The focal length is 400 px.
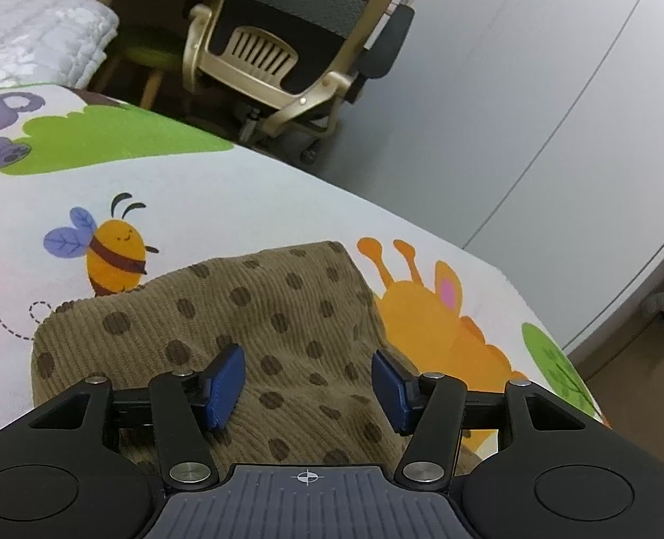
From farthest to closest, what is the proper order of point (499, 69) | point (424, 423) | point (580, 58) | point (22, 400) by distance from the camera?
1. point (499, 69)
2. point (580, 58)
3. point (22, 400)
4. point (424, 423)

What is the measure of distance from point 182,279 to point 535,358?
16.55 inches

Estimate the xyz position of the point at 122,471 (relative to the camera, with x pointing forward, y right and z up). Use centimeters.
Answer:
(5.6, -3.6, -3.6)

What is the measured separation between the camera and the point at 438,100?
1.071 m

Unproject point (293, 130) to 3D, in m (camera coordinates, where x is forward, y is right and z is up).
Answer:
(1.066, -0.106, 0.389)

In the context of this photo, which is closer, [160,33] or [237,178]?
[237,178]

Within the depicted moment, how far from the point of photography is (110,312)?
0.117 metres

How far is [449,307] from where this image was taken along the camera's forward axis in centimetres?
37.6

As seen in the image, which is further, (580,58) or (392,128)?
(392,128)

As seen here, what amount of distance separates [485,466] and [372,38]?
102.9cm

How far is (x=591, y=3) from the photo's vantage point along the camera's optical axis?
2.136 feet

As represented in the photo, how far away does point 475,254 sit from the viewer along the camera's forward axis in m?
0.972

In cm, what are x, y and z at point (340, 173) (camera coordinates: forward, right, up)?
(142.4, 3.4, 35.1)

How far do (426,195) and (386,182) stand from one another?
0.575 feet

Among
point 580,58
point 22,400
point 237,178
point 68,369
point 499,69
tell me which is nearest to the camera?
point 68,369

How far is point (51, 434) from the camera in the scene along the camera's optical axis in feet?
0.200

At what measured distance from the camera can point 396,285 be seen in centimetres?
34.7

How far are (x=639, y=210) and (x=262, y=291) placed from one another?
82.6cm

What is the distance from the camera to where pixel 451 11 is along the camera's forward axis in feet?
3.328

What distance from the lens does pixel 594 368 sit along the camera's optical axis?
1.133 m

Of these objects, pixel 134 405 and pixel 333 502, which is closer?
pixel 333 502

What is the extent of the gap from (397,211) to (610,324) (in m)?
0.702

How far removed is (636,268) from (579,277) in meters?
0.139
